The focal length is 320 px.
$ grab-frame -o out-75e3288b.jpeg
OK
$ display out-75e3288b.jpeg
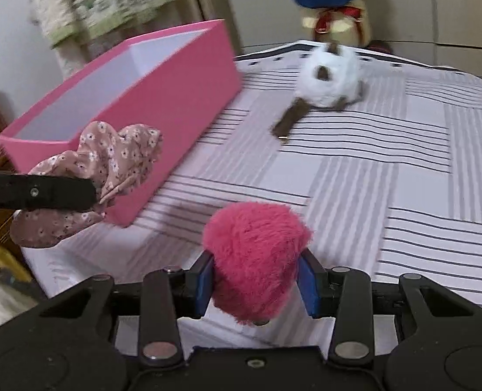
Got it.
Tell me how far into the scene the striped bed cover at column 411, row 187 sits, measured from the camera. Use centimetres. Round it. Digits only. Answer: 26
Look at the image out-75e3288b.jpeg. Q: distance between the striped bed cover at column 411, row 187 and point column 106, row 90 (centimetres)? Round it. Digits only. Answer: 46
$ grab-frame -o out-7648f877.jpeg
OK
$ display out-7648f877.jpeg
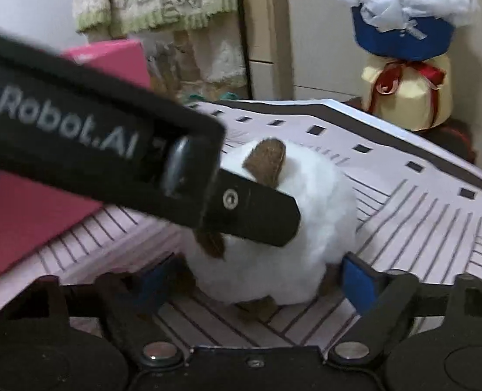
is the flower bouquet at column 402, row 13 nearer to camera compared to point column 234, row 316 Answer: no
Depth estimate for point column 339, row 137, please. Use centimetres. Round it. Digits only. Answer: 30
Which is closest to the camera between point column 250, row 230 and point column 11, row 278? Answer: point column 250, row 230
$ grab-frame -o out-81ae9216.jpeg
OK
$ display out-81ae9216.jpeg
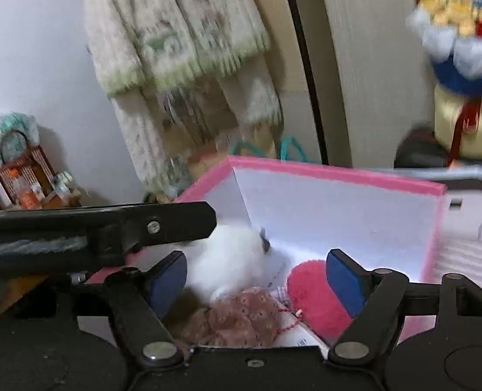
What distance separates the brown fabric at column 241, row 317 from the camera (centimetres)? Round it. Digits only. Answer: 21
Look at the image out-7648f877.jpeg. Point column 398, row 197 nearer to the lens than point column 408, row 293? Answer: no
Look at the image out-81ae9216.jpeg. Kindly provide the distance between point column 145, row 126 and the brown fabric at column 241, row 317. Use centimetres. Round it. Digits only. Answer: 83
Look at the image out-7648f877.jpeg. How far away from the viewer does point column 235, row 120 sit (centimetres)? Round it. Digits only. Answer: 39
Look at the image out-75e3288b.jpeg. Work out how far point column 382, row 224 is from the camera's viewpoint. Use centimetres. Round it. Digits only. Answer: 24
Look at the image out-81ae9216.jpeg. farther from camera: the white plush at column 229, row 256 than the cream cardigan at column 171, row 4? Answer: no
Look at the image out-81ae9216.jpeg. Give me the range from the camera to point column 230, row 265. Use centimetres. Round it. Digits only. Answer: 25
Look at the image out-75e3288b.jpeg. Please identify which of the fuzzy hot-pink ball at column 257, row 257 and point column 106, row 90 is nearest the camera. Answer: fuzzy hot-pink ball at column 257, row 257
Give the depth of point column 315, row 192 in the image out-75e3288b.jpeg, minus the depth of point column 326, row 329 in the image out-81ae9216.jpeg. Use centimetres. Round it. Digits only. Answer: 9
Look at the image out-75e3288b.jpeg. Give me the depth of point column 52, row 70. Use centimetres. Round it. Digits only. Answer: 141
